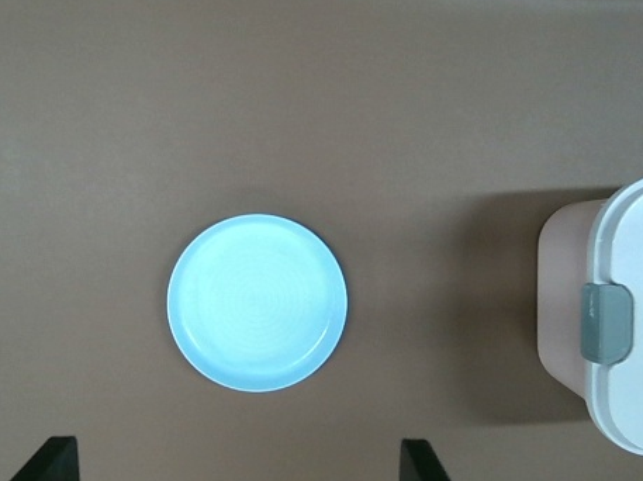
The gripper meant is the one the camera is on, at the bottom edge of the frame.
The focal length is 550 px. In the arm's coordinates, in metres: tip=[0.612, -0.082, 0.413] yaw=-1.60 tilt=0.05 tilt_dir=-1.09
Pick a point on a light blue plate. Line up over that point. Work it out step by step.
Light blue plate: pixel (258, 289)
Going straight down, the gripper lands at: (247, 298)
Error right in the image ≈ 0.012 m
Error up in the image ≈ 0.009 m
Image right, in the arm's axes = (cos(yaw), sin(yaw)) = (cos(-1.60), sin(-1.60)) = (-0.029, -1.000)
Image up, in the arm's axes = (-sin(yaw), cos(yaw)) = (1.000, -0.029)
Move = error right · image right + error up · image up = 0.012 · (-0.029, -1.000) + 0.009 · (1.000, -0.029) = (0.009, -0.012) m
Target = tip + move = (0.612, -0.082) + (0.009, -0.012) = (0.621, -0.094) m
Distance to move = √(0.009² + (-0.012)²) = 0.015 m
Lined up before moving (within 0.02 m)? 0.015 < 0.02, so yes
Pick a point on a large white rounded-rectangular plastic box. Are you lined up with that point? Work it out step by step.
Large white rounded-rectangular plastic box: pixel (626, 260)
Going straight down, the gripper lands at: (247, 298)
Error right in the image ≈ 0.305 m
Error up in the image ≈ 0.042 m
Image right, in the arm's axes = (cos(yaw), sin(yaw)) = (cos(-1.60), sin(-1.60)) = (-0.029, -1.000)
Image up, in the arm's axes = (-sin(yaw), cos(yaw)) = (1.000, -0.029)
Move = error right · image right + error up · image up = 0.305 · (-0.029, -1.000) + 0.042 · (1.000, -0.029) = (0.033, -0.306) m
Target = tip + move = (0.612, -0.082) + (0.033, -0.306) = (0.645, -0.388) m
Distance to move = √(0.033² + (-0.306)²) = 0.308 m
Lined up (within 0.02 m)? 0.308 ≥ 0.02, so no
